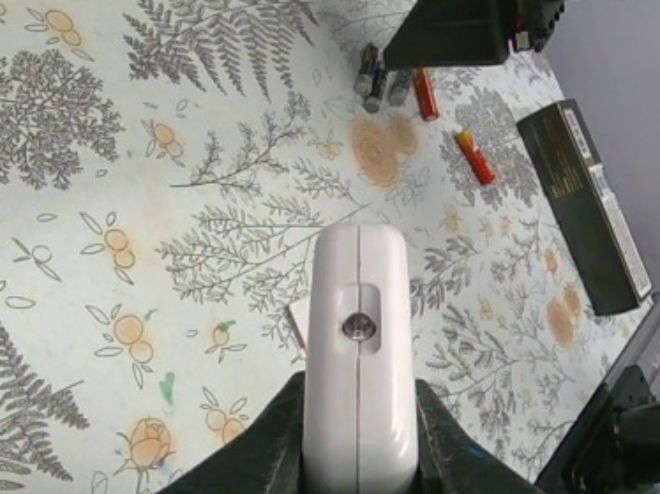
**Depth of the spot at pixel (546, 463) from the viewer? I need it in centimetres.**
45.0 centimetres

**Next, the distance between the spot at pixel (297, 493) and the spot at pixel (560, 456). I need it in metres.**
0.429 metres

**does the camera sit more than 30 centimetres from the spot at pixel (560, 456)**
Yes

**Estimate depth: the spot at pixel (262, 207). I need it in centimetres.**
34.3 centimetres

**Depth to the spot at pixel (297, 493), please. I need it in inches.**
3.4 inches

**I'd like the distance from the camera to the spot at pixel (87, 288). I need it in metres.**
0.262 metres

